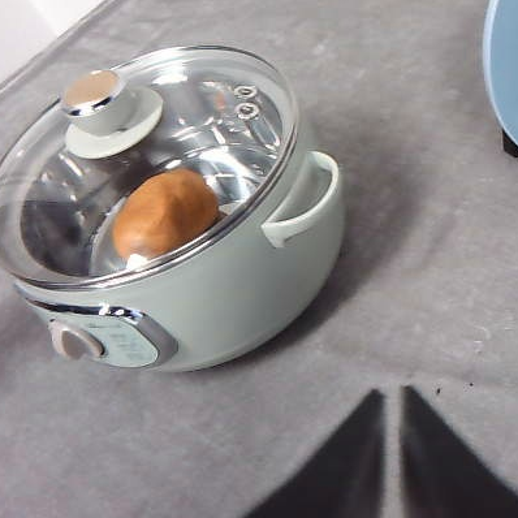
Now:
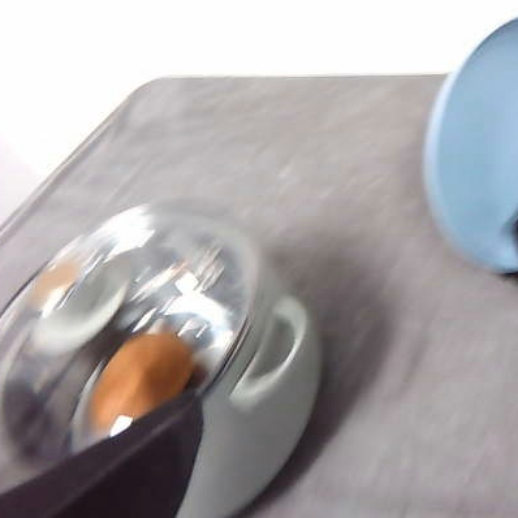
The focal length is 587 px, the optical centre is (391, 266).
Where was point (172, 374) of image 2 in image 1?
[198, 211]
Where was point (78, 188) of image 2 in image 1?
[102, 40]
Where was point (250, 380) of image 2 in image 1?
[281, 219]
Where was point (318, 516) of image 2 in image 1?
[327, 367]
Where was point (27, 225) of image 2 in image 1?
[46, 70]
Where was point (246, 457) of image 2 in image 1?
[267, 296]
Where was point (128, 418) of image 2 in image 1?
[151, 243]
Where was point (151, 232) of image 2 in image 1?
[188, 68]
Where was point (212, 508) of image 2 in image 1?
[227, 341]
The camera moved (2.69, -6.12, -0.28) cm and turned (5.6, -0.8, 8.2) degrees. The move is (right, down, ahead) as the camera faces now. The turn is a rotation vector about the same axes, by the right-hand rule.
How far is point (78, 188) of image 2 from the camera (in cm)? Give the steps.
Same point in image 1: (102, 40)
Lens distortion: small
Without the rotation = (102, 40) rotated by (-5.6, 0.8, -8.2) degrees = (96, 146)
Parallax in y = 146 − 188 = -42 px
Pixels from centre = 146 − 266 = -120 px
Depth = (focal length × move down − pixels from centre × move ahead) / parallax = (587 × (-6.12) − (-120) × (-0.28)) / (-42) = (-3592.44 − 33.6) / (-42) = -3626.04 / (-42) = 86.3 cm
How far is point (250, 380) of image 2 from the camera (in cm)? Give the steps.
Same point in image 1: (281, 219)
Lens distortion: small
Without the rotation = (281, 219) rotated by (-5.6, 0.8, -8.2) degrees = (288, 292)
Parallax in y = 292 − 380 = -88 px
Pixels from centre = 292 − 266 = 26 px
Depth = (focal length × move down − pixels from centre × move ahead) / parallax = (587 × (-6.12) − 26 × (-0.28)) / (-88) = (-3592.44 − (-7.28)) / (-88) = -3585.16 / (-88) = 40.7 cm
